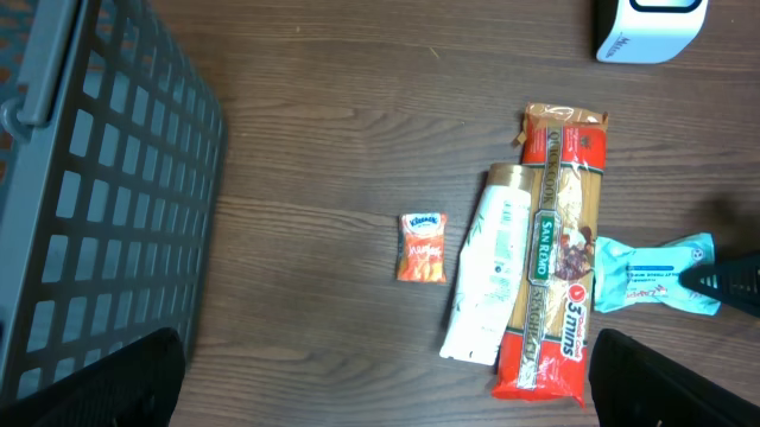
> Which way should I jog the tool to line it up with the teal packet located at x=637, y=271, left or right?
right
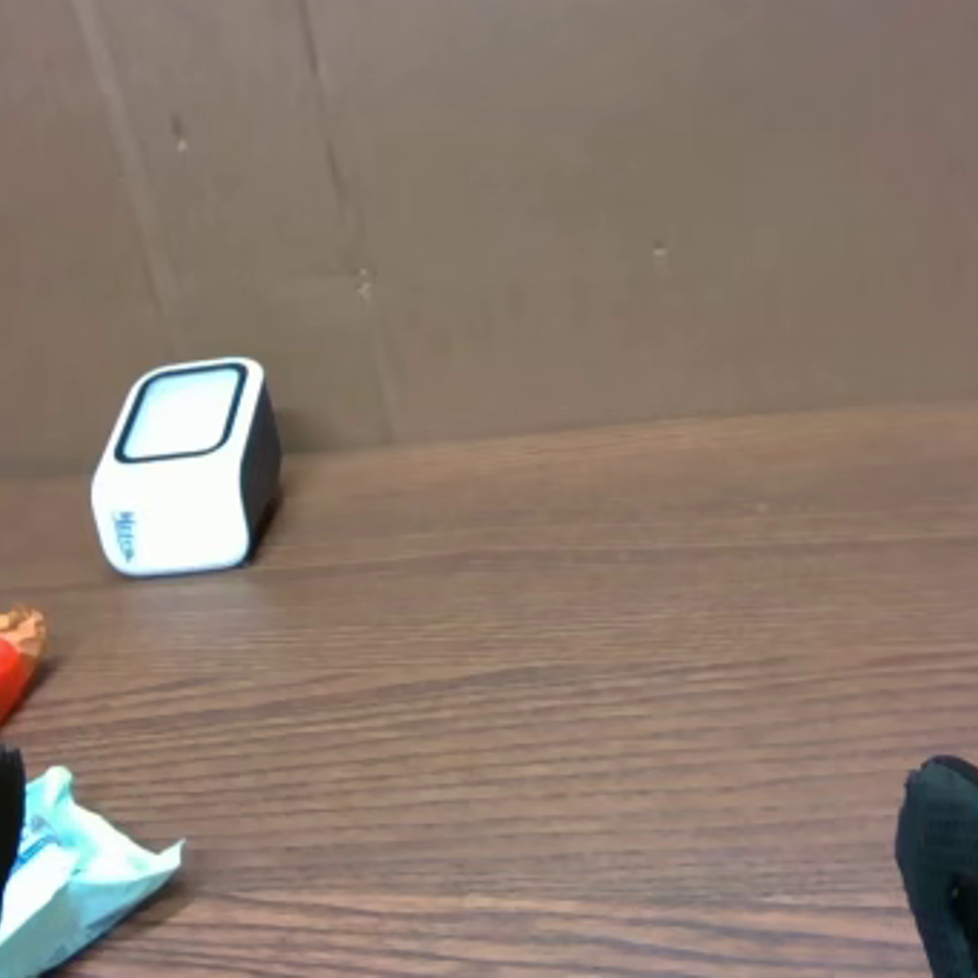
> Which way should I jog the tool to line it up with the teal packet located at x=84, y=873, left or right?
left
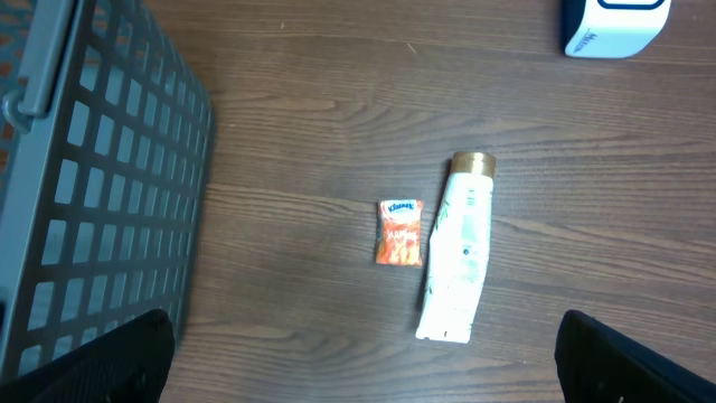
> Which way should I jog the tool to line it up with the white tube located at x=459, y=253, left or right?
right
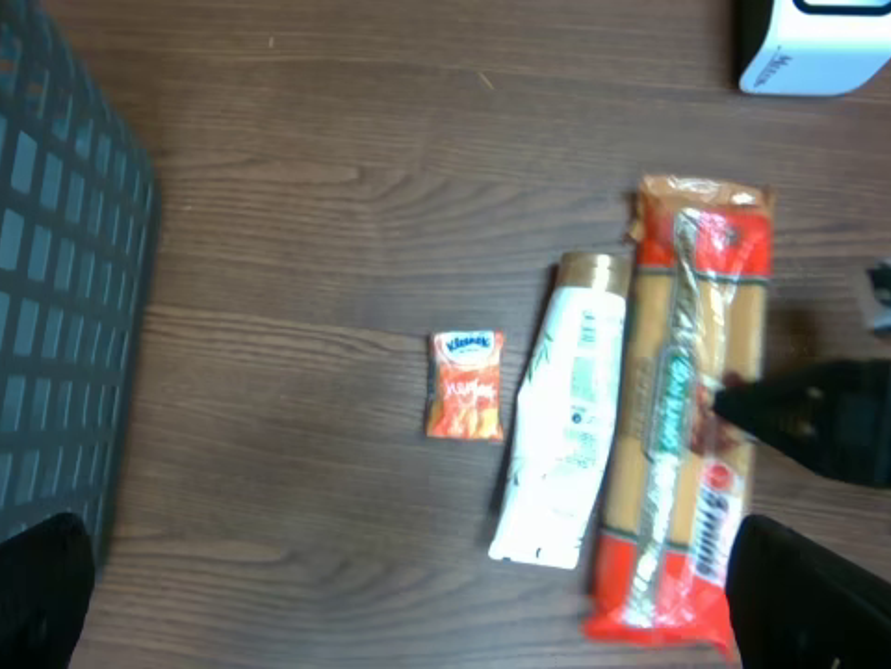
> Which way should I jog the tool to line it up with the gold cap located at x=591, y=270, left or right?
right
